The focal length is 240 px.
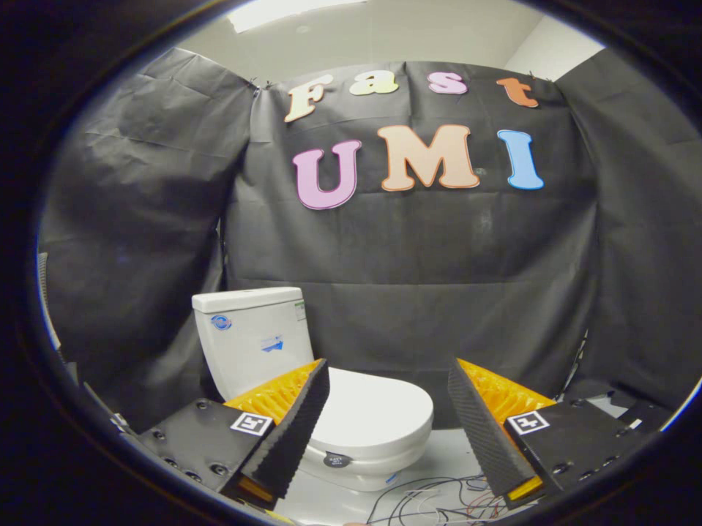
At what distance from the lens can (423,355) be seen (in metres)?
0.756

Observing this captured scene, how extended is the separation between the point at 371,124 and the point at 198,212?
2.525ft

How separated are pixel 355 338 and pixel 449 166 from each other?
766 millimetres

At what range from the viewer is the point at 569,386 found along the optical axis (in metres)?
0.536

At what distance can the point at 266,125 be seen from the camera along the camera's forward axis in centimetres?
95.4

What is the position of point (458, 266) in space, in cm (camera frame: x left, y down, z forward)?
(-34.6, 1.2, 72.2)

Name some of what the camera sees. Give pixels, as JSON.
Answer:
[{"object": "closed toilet lid", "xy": [375, 409]}]

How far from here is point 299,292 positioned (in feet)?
2.430

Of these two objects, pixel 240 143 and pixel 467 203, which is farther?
pixel 240 143

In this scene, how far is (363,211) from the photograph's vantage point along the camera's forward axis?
819 millimetres

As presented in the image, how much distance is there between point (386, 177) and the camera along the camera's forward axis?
777 millimetres

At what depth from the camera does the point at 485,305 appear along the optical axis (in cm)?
69.7

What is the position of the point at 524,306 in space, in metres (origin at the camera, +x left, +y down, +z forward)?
(-0.585, 0.169, 0.652)

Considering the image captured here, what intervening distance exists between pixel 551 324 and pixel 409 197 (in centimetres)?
73.1

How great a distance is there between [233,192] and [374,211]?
660 mm

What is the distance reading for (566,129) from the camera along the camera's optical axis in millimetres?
518

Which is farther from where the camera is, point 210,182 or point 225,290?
point 225,290
